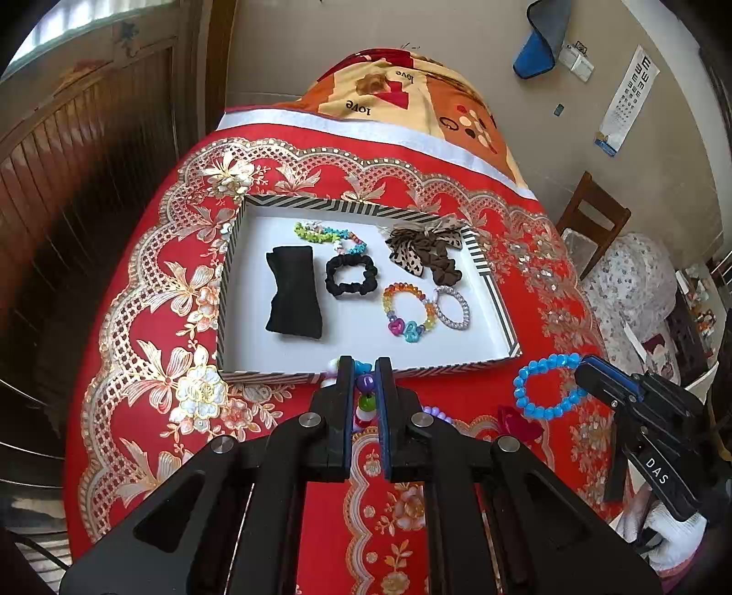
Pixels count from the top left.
Query: What distance separates the wooden chair at [592, 219] from the camera?
Result: 90.1 cm
Query: What is the distance between the camera and the striped-rim white tray at [501, 316]?
Result: 33.5 cm
Query: When you look at this picture and think about how far things are from the camera, which would you say is nearer, the surface at [354, 523] or the leopard bow at [423, 251]?
Result: the surface at [354, 523]
Query: what is distance of the black scrunchie at [352, 274] to the camera
Result: 33.4 cm
Query: The black pouch at [293, 292] vs the surface at [552, 131], which is nearer the lens?
Result: the black pouch at [293, 292]
Query: The surface at [449, 407] vs the surface at [212, 215], which is nearer the lens?
Result: the surface at [449, 407]
Query: Find the depth of the surface at [279, 216].
Result: 35.0 cm
